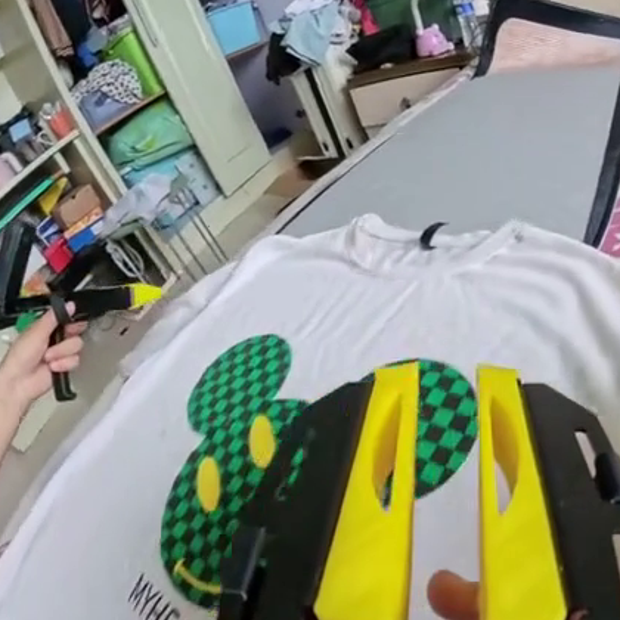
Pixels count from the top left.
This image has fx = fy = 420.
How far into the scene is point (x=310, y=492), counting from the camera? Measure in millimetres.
The camera is 79 millimetres from point (x=310, y=492).
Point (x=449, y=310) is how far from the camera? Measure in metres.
About 0.333 metres.
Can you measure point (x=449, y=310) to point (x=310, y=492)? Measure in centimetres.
That's roughly 28.1 centimetres.
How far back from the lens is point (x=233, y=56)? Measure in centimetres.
It's 229.8 centimetres away.
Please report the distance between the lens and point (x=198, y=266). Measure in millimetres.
Estimated at 2158 millimetres.
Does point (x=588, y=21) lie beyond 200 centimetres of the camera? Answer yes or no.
no
